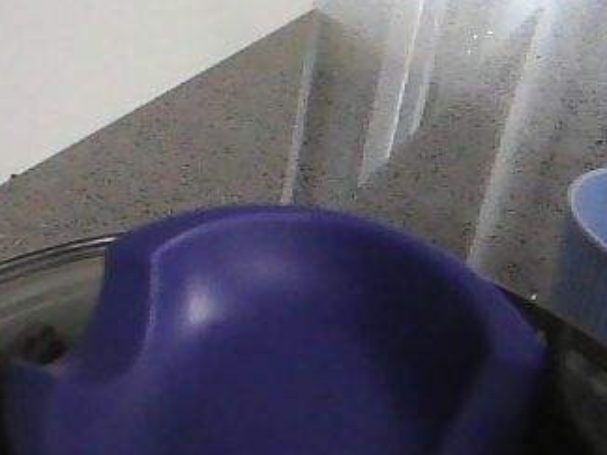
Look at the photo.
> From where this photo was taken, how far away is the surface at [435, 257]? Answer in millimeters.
119 millimeters.
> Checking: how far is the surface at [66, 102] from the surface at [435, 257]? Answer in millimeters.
423 millimeters.
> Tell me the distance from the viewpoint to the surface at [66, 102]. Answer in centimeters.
50.8 centimeters.
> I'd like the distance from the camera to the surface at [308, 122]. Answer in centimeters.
59.7 centimeters.
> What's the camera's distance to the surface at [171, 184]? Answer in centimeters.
51.0 centimeters.
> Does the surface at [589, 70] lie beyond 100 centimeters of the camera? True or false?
False.
